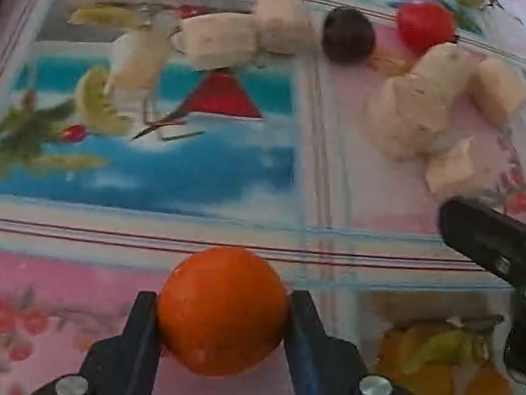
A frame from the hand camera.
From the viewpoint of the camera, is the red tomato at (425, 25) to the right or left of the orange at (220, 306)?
Right
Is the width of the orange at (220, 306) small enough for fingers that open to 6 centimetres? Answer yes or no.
Yes
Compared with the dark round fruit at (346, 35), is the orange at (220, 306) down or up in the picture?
Down
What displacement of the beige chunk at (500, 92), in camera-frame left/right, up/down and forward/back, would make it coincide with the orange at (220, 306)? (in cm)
Left: 13.9 centimetres, then down: 7.7 centimetres, then back: 7.9 centimetres
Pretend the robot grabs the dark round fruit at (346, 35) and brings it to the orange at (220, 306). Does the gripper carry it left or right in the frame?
Left
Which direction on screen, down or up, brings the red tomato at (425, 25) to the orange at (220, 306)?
Down
